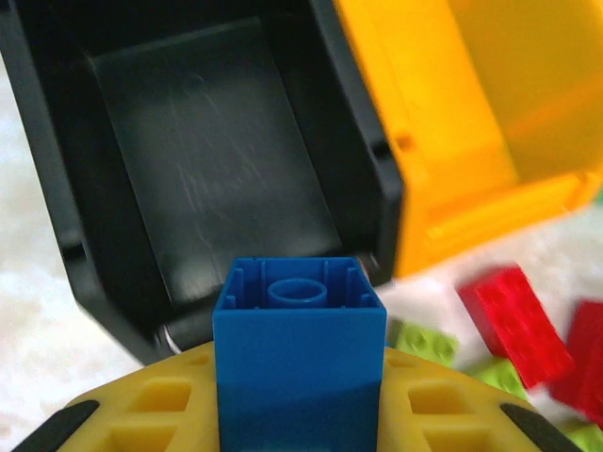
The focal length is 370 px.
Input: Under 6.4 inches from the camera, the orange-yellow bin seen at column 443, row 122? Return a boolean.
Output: false
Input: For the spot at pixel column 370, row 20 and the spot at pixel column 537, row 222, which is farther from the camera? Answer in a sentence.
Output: I'd go with the spot at pixel column 537, row 222.
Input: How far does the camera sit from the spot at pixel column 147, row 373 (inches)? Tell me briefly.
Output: Estimated at 2.9 inches.
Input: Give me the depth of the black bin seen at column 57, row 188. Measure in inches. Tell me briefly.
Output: Close to 4.8 inches.
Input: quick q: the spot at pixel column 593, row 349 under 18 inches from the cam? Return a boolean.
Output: true
